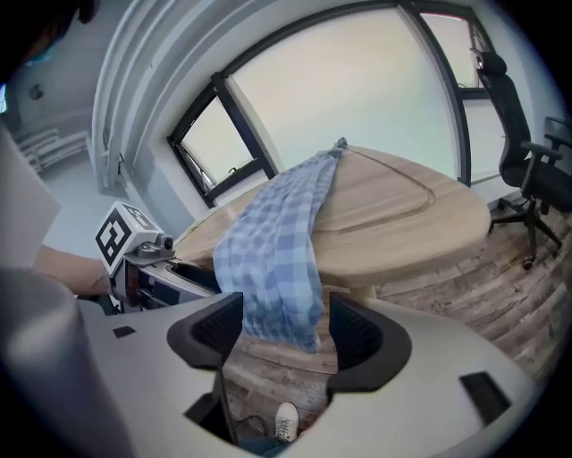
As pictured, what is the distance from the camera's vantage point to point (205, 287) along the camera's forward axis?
135mm

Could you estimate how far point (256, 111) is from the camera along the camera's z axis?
911mm

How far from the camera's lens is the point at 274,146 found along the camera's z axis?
3.456 feet

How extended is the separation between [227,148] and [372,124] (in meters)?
1.315

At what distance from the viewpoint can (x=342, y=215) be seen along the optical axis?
116 mm

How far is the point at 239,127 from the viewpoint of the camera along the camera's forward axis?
3.036 ft

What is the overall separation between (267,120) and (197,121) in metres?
0.788

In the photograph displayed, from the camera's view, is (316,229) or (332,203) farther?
(332,203)

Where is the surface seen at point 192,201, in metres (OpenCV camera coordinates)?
(-1.023, -0.283, 1.344)

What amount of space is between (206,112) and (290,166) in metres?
1.017

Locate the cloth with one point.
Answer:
[278,242]

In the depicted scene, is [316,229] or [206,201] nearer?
[316,229]

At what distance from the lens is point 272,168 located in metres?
1.070

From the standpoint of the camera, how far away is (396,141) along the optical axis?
2.476 feet

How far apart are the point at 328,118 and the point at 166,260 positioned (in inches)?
47.05

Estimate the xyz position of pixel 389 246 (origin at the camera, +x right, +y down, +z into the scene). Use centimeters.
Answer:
(6.0, 1.1, 6.5)

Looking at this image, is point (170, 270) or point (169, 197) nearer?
point (170, 270)

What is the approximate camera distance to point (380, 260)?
63mm
